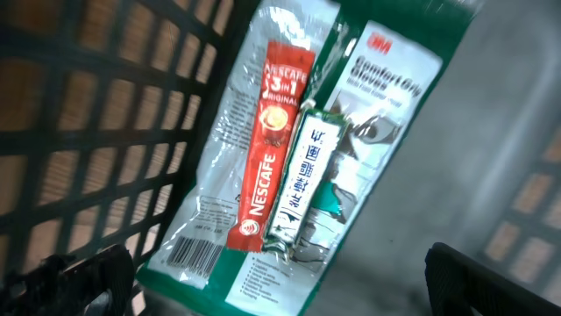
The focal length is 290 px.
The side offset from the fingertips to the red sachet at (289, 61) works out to 0.7 centimetres to the right.
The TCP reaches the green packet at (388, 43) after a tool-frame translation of 7.3 centimetres to the right, 5.8 centimetres up and 13.4 centimetres forward.
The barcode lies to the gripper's left.
